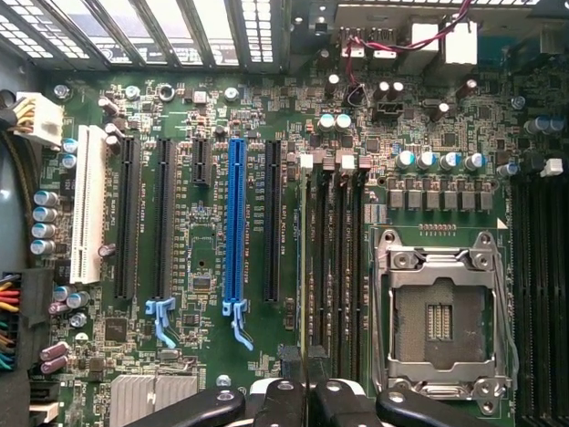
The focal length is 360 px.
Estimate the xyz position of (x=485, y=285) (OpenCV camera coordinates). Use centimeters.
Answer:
(11.3, 4.0, 20.0)

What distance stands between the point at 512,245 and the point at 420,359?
3.37 inches

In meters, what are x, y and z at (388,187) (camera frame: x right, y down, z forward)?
(0.061, -0.015, 0.210)

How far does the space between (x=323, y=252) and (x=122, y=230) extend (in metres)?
0.113

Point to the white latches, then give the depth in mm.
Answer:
(307, 162), 192 mm

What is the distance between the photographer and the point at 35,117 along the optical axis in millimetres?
188

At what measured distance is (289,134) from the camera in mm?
213

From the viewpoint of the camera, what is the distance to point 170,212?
20.5 cm

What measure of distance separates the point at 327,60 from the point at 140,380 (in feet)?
0.687

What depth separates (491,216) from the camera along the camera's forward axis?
21.0 cm

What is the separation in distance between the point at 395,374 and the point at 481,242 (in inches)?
3.59

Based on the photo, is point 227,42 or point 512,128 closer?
point 227,42

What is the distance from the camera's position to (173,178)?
0.680ft

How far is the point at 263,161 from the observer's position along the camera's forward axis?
0.693ft

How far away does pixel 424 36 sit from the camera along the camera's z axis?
0.189 m

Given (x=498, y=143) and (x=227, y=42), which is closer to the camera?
(x=227, y=42)

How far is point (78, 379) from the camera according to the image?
0.199 meters
